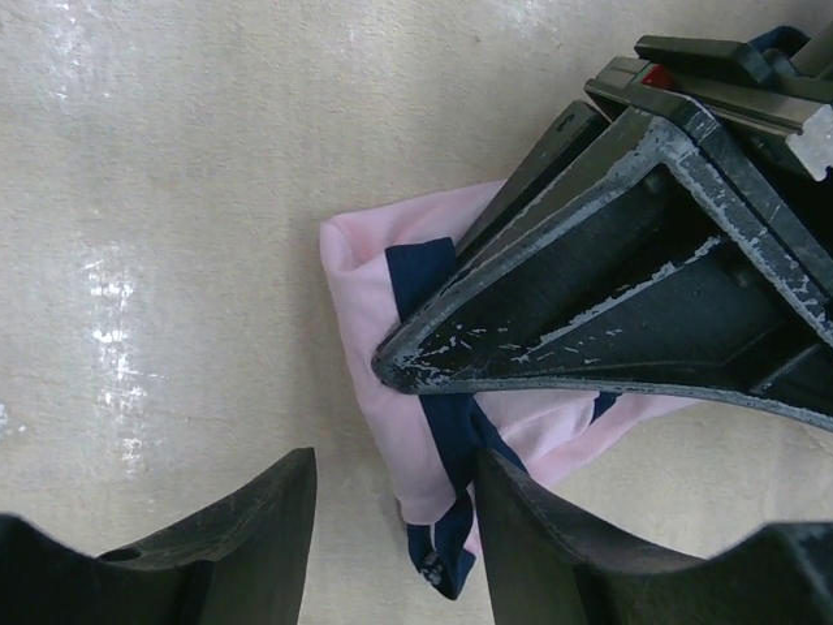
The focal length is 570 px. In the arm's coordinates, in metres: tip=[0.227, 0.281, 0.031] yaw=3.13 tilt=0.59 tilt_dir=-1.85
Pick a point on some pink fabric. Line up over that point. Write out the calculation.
Pink fabric: at (544, 423)
Going straight down, the gripper lands at: (393, 456)
Offset right in the picture ≈ 0.048 m
Offset up in the picture ≈ 0.001 m
Picture right, in the arm's axes = (cos(yaw), sin(yaw)) = (cos(3.13), sin(3.13)) = (-1.000, 0.012)
Picture up, in the arm's axes = (-sin(yaw), cos(yaw)) = (-0.012, -1.000)
Move = offset right × picture right + offset up × picture up = 0.048 × (-1.000, 0.012) + 0.001 × (-0.012, -1.000) = (-0.048, 0.000) m
Goal = tip + move = (0.227, 0.281) + (-0.048, 0.000) = (0.179, 0.281) m
Distance to move = √((-0.048)² + 0.000²) = 0.048 m
Lined up to begin with (within 0.02 m)? 0.048 ≥ 0.02, so no
